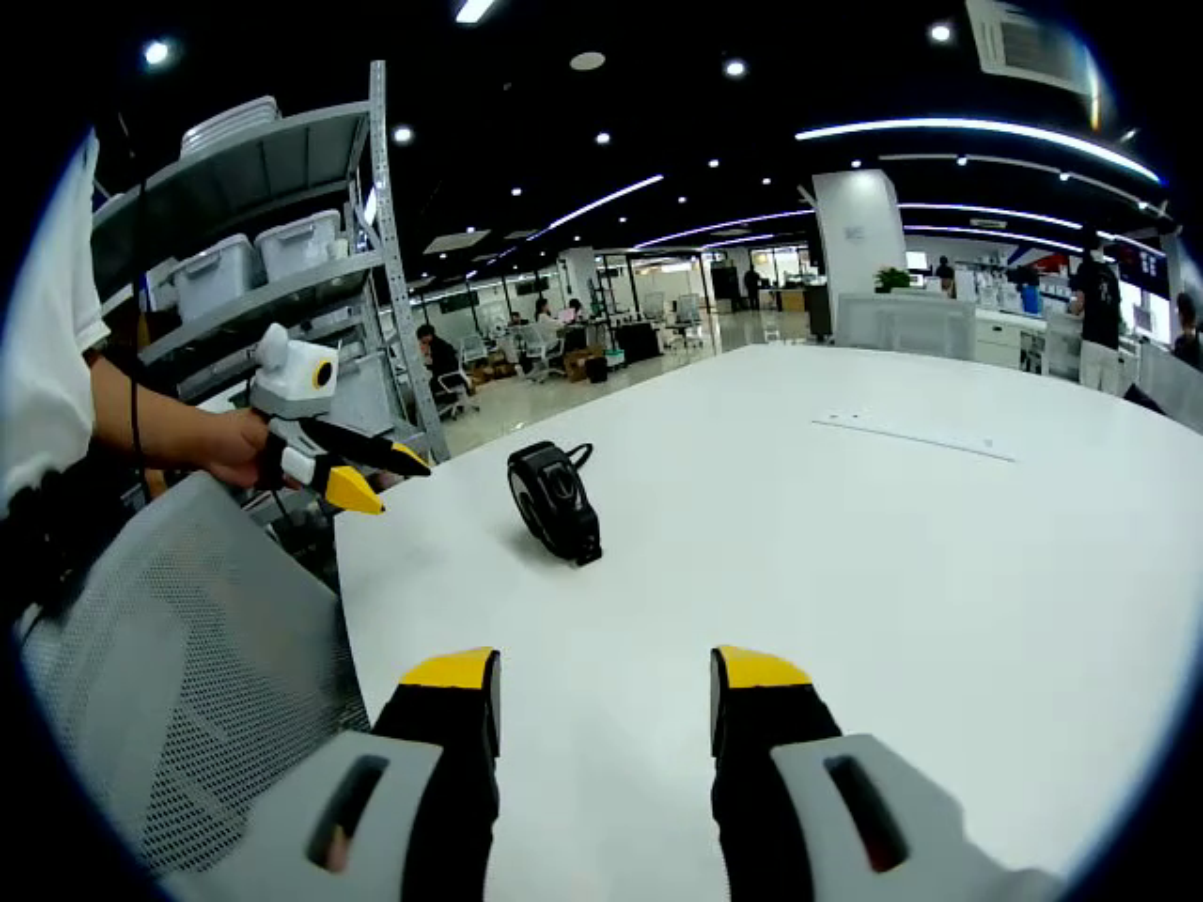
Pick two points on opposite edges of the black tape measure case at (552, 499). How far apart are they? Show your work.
Real size: about 9.4 cm
Opposite edges: (547, 441), (558, 555)
Size in the image = sqrt((558 - 547)^2 + (555 - 441)^2) = 115 px
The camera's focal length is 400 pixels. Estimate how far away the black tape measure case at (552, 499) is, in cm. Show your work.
Depth = focal length * real size / size in the image = 400 * 9.4 / 115 = 32.7 cm
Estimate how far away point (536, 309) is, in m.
5.431
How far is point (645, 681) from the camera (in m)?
0.198
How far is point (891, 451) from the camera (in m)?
0.366
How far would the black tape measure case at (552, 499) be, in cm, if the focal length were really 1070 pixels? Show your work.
Depth = focal length * real size / size in the image = 1070 * 9.4 / 115 = 87.5 cm
